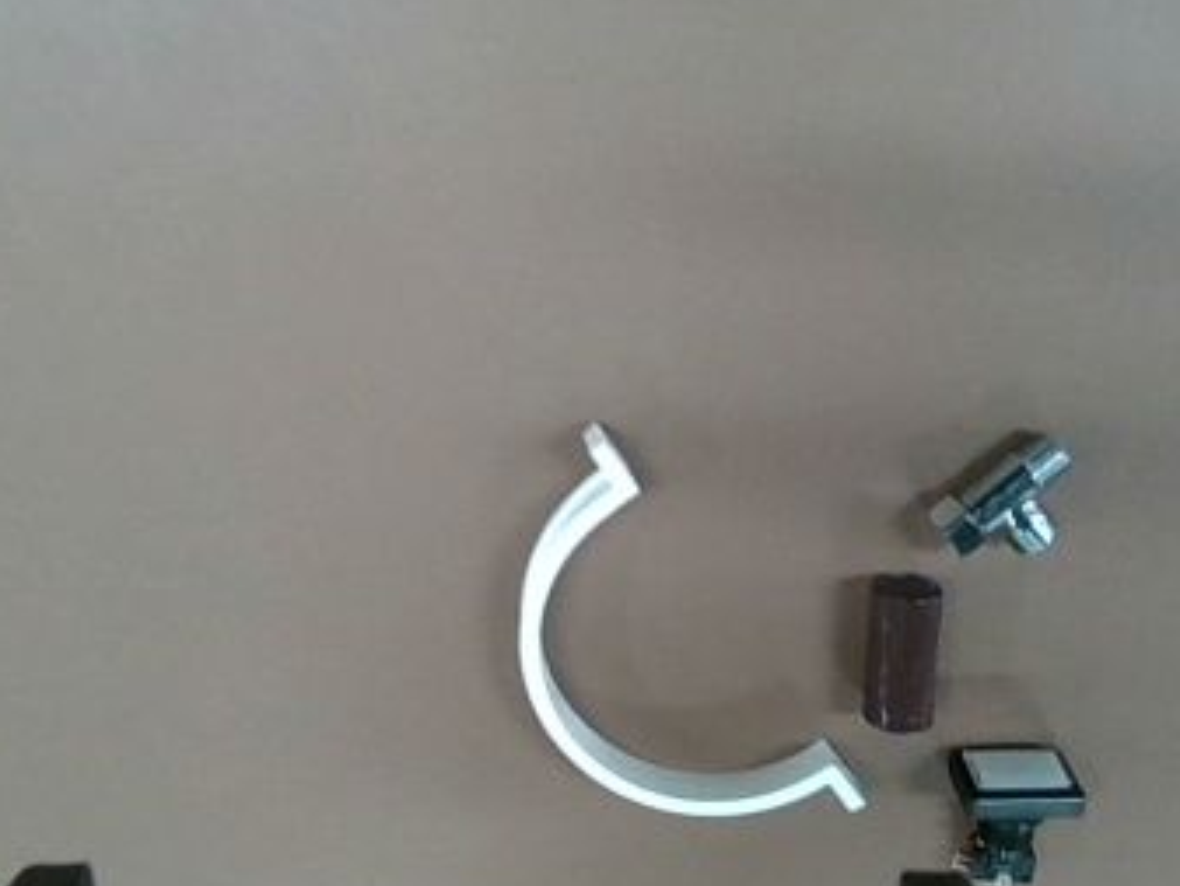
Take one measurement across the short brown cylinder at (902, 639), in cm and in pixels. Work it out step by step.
True size ≈ 6.6 cm
Edge pixels: (897, 731), (906, 577)
Size in the image = √((906 - 897)² + (731 - 577)²) = 154 px
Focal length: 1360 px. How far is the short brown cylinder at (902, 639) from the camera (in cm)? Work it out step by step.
Distance = focal length · true size / size in the image = 1360 · 6.6 / 154 = 58.3 cm
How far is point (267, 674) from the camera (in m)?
0.578
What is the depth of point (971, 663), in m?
0.586
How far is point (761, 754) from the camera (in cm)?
59.5
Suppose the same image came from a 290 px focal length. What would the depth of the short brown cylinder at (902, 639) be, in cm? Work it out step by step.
Distance = focal length · true size / size in the image = 290 · 6.6 / 154 = 12.4 cm
